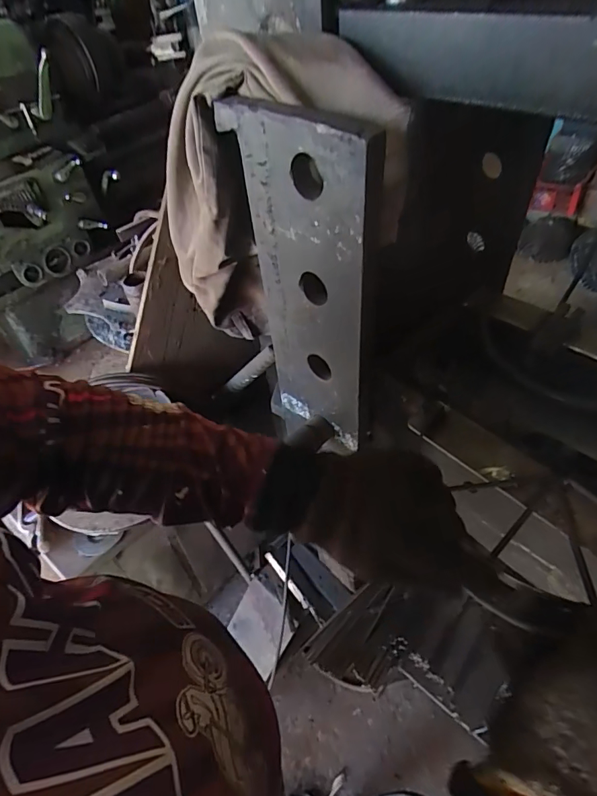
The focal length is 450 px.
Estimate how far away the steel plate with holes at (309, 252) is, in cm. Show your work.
Opposite edges: (307, 111), (287, 432)
Actual span ≈ 30.9 cm
Apparent span = √((307 - 287)² + (432 - 111)²) = 322 px
Depth = focal length × actual span / apparent span = 450 × 30.9 / 322 = 43.2 cm
